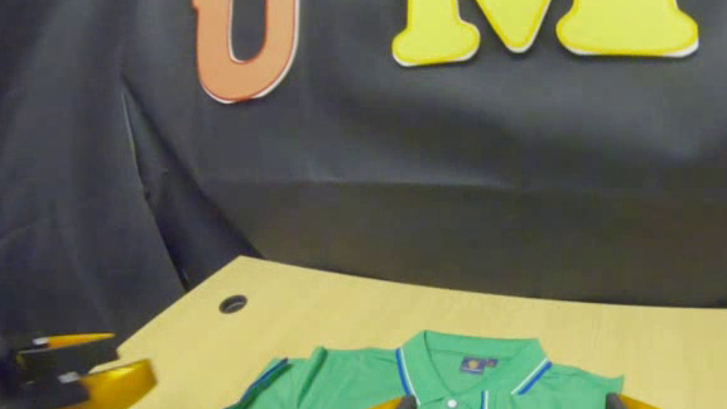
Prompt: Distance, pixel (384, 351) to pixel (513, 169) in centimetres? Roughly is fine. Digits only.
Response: 29

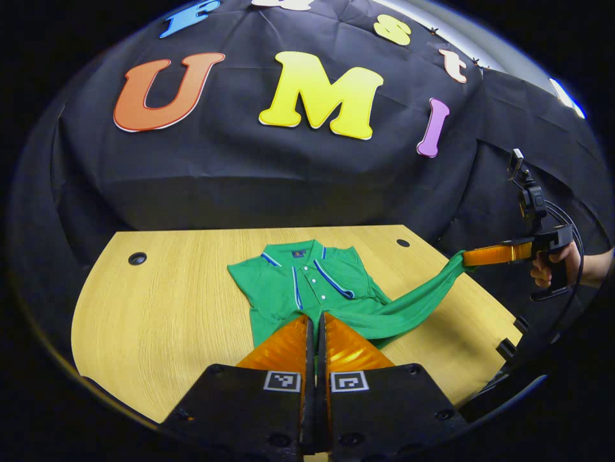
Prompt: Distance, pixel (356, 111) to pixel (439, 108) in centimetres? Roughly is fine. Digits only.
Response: 38

